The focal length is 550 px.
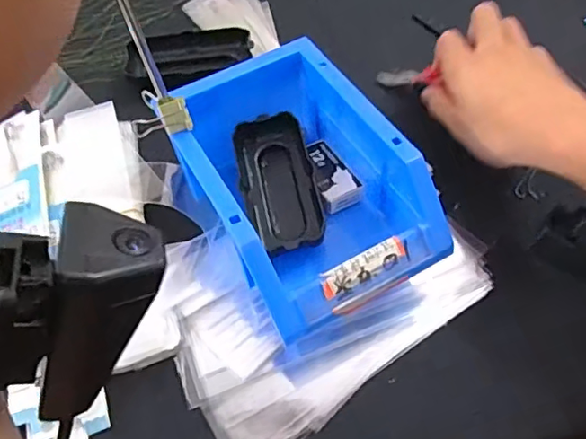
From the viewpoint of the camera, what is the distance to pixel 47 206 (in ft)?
1.333

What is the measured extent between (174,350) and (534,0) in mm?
494

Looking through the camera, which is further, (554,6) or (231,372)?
(554,6)

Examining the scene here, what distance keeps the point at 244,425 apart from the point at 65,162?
9.61 inches

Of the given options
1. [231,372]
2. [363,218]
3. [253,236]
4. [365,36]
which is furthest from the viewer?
[365,36]

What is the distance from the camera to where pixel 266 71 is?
1.333ft

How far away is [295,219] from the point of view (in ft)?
1.321

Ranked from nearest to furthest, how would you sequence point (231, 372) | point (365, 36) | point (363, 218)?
point (231, 372) < point (363, 218) < point (365, 36)

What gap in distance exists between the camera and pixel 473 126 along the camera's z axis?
0.368 m

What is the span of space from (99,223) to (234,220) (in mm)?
155

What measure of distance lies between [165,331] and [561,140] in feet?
0.906

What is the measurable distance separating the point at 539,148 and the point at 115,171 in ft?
1.000

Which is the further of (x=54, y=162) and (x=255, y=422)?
(x=54, y=162)

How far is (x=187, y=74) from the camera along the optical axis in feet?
1.601

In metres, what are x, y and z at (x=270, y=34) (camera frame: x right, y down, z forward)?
(-0.022, -0.177, 0.527)

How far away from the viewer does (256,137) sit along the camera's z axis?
430 mm

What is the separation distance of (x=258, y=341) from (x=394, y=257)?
10.7 cm

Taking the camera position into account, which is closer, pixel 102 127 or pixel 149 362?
pixel 149 362

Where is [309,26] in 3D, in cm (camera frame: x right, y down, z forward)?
(1.7, -19.4, 55.2)

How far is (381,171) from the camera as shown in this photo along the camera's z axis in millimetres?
367

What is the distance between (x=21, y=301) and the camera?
0.151 metres

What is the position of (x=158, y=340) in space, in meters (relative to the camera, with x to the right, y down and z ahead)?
(-0.088, 0.080, 0.365)

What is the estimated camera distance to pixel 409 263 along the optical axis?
0.342m
